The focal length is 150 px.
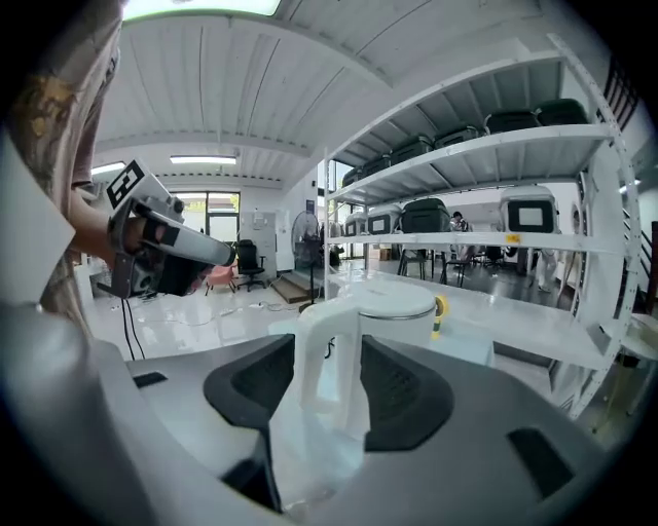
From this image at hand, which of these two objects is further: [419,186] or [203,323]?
[203,323]

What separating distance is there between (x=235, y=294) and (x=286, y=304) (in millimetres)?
1485

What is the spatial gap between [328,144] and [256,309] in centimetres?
320.2

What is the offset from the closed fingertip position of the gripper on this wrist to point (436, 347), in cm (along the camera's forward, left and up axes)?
(31.0, -36.6, -24.0)

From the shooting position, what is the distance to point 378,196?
4.776ft

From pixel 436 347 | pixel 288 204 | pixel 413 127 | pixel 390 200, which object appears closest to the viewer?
pixel 436 347

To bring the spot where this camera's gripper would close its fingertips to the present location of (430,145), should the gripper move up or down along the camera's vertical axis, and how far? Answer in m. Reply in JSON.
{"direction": "up", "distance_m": 0.772}

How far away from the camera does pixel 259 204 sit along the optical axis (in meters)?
4.198

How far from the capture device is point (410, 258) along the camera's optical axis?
217.5 centimetres

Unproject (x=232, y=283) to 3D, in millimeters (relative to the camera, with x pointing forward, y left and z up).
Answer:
(3468, 2392, -559)

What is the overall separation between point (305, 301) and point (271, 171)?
11.625 feet

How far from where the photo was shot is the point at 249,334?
1.768 metres

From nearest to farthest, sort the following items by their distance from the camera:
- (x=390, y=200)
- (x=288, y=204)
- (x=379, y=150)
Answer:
(x=379, y=150), (x=390, y=200), (x=288, y=204)

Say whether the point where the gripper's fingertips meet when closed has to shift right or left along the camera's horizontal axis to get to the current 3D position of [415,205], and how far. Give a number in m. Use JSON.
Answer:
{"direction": "right", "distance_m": 0.590}

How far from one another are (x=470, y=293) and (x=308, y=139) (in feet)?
10.877

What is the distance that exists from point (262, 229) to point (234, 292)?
1.806m

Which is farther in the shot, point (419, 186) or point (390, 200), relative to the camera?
point (390, 200)

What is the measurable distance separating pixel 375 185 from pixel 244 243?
3568mm

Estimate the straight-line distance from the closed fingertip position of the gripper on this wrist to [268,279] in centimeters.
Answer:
436.2

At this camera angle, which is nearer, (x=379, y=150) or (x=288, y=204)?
(x=379, y=150)

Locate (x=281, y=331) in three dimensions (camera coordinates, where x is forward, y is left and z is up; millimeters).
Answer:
(561, 188, -278)

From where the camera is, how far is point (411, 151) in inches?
31.49

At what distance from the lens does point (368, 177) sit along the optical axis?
1.012 m

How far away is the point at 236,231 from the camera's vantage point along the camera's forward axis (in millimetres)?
4135

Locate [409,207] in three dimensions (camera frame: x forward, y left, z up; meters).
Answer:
(0.961, -0.553, 0.368)

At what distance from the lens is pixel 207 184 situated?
336.0 centimetres

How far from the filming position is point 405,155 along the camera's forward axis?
844 millimetres
